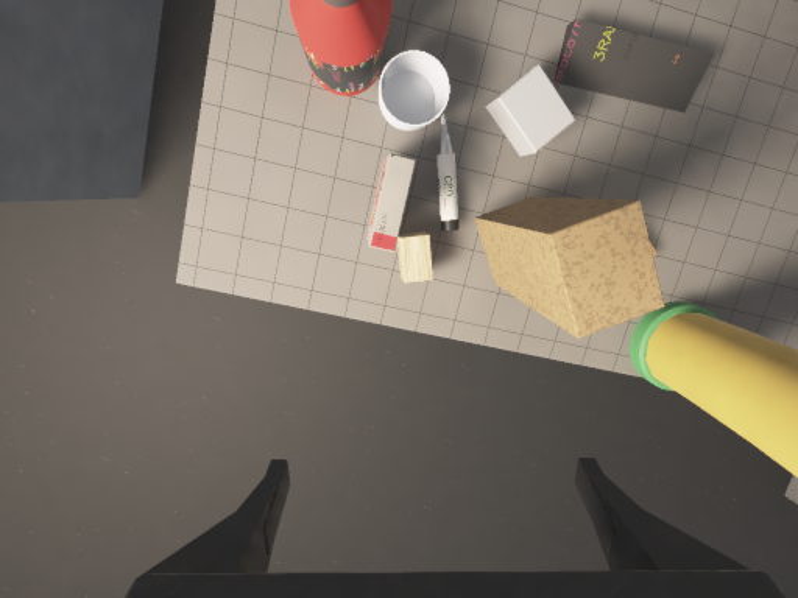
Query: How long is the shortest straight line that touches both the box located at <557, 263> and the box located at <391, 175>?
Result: Approximately 7.5cm
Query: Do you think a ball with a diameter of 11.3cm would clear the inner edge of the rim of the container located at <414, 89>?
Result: No
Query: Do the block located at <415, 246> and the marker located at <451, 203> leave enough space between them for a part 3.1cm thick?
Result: No
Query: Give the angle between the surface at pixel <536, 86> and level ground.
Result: Approximately 0°
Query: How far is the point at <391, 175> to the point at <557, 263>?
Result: Approximately 13.7cm
